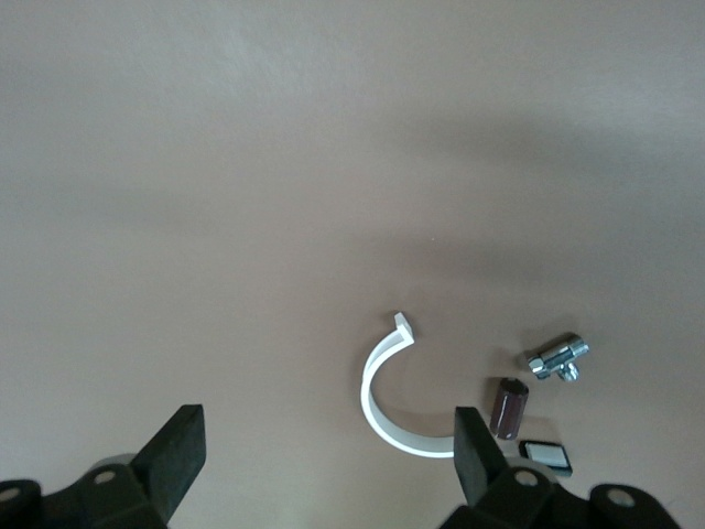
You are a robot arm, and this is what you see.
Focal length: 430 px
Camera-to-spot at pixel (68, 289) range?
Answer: approx. 0.46 metres
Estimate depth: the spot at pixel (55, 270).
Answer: approx. 0.45 metres
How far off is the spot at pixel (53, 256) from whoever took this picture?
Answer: approx. 0.44 metres
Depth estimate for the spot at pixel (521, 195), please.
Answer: approx. 0.39 metres
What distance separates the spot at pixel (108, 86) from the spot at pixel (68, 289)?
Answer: approx. 0.22 metres
